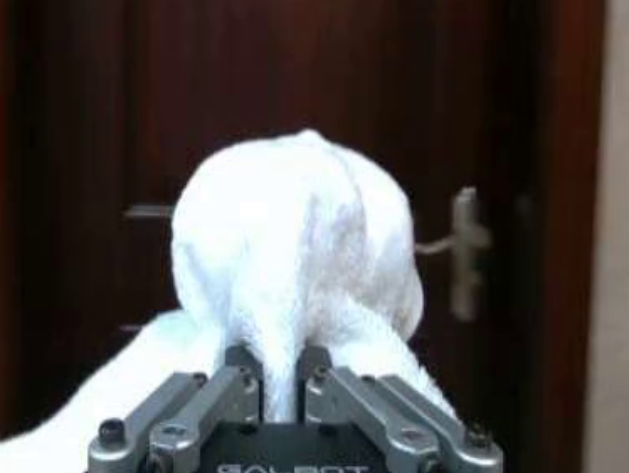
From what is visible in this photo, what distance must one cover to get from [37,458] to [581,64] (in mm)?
689

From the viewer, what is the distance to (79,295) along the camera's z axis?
79.6cm

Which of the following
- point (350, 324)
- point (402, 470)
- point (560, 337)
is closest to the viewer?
point (402, 470)

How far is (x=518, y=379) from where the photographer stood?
0.77 meters

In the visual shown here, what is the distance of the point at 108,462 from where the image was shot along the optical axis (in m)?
0.14

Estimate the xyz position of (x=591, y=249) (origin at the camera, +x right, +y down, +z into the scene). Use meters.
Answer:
(0.339, 0.010, 0.733)

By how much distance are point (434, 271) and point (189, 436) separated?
0.70 meters

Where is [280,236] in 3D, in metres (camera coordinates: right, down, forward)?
(-0.016, 0.000, 0.237)

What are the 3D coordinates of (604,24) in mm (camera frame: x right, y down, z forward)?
(350, -196, 706)

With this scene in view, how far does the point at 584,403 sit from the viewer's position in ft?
2.49

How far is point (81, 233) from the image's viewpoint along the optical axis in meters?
0.79

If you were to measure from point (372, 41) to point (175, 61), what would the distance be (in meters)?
0.29

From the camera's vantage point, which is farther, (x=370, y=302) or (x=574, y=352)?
(x=574, y=352)

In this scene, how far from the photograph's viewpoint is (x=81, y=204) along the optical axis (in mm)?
782

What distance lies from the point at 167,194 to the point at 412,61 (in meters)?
0.39

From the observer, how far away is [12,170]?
2.257 ft

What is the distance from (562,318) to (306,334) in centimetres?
58.9

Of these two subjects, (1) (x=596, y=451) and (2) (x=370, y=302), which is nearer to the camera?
(2) (x=370, y=302)

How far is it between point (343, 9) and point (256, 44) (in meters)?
0.13

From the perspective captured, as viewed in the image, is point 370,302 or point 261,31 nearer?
point 370,302

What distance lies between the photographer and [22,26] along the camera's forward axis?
69.4 cm

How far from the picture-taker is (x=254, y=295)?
0.23 metres

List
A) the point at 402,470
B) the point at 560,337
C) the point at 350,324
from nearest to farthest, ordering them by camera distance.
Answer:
1. the point at 402,470
2. the point at 350,324
3. the point at 560,337
